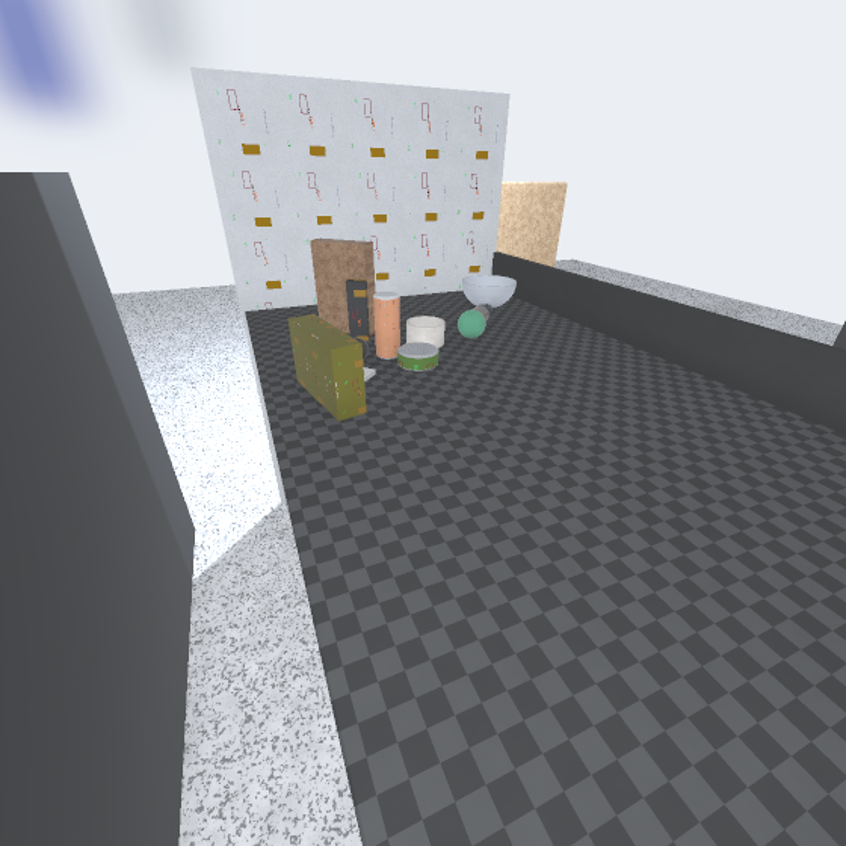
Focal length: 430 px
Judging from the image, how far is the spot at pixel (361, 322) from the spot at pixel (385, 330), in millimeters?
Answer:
139
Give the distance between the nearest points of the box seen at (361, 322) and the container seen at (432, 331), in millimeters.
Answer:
91
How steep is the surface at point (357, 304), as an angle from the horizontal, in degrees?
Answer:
90
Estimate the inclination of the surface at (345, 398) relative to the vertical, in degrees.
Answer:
0
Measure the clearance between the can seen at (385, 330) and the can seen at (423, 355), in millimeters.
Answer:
13
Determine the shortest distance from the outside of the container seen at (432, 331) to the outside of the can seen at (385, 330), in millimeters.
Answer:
44
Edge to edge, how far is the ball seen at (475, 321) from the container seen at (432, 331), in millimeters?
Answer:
42
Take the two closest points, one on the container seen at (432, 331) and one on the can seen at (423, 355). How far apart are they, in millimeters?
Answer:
44
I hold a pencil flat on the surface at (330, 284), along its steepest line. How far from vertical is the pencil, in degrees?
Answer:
0
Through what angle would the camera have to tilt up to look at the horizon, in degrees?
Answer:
30
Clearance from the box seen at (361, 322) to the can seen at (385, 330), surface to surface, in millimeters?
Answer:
81
